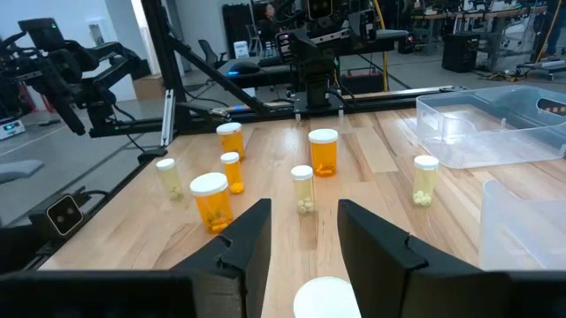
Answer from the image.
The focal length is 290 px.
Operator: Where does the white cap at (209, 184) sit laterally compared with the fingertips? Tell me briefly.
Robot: About 97 millimeters left.
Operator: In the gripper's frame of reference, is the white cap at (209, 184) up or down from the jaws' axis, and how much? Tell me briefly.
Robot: It's 89 millimeters down in the gripper's frame.
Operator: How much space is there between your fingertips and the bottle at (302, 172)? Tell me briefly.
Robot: Looks like 242 millimeters.
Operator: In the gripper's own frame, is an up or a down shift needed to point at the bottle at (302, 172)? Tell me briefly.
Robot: It's down.
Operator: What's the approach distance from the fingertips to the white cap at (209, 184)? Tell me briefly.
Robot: That'd be 215 millimeters.
